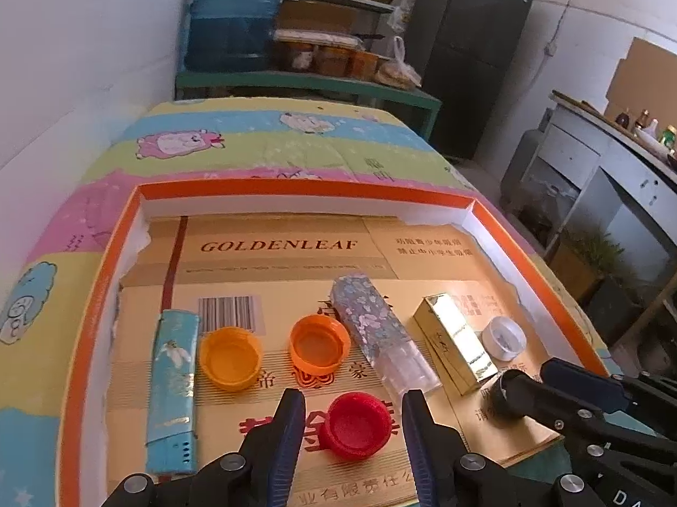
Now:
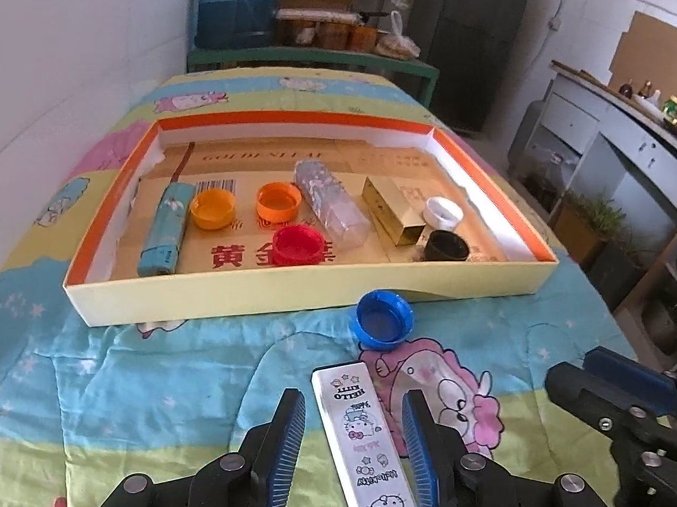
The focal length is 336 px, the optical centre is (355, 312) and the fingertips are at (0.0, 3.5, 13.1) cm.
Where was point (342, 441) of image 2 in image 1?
out of view
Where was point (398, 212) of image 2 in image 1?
[464, 351]
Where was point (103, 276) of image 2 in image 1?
[99, 465]
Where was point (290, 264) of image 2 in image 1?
[352, 456]
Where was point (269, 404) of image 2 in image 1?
out of view
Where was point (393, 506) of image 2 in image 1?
out of view
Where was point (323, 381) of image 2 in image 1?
out of view
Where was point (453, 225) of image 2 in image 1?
[517, 354]
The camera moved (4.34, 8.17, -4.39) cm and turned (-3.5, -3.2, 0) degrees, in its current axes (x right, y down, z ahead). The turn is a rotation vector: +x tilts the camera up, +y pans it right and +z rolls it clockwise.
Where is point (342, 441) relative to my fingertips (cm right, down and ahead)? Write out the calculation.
Same point in image 1: out of view, so can't triangulate
Depth by eye ≈ 12.7 cm
Right of the camera ≈ -0.5 cm
Down from the camera ≈ 5.1 cm
From the fingertips = (right, down, depth) - fingertips = (-0.5, 5.1, 12.7) - (0.0, 3.5, 13.1) = (-0.5, 1.6, -0.4) cm
Between the fingers? maybe
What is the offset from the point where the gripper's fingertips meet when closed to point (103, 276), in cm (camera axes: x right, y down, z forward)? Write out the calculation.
Same point in image 1: (99, 465)
Lens distortion: too large to triangulate
Depth by eye ≈ 15.6 cm
Right of the camera ≈ -15.0 cm
Down from the camera ≈ -2.1 cm
From the fingertips = (right, down, depth) - fingertips = (-15.0, -2.1, 15.6) - (0.0, 3.5, 13.1) = (-15.0, -5.6, 2.5) cm
Between the fingers? no
